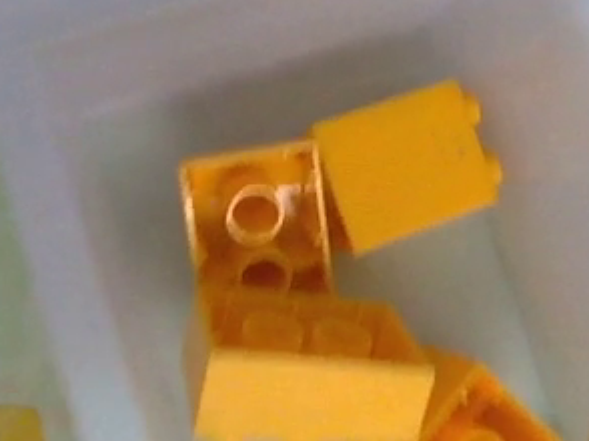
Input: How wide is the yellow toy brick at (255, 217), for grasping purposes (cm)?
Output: About 3.2 cm across.
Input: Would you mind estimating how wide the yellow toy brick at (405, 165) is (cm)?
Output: That'd be about 3.9 cm.
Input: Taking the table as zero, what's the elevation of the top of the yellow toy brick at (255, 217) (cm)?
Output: Its top is 3.1 cm up.
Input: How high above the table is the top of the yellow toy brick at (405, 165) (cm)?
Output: Its top is 3.5 cm up.
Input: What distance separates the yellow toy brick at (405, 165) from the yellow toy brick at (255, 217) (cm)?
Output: roughly 3.8 cm
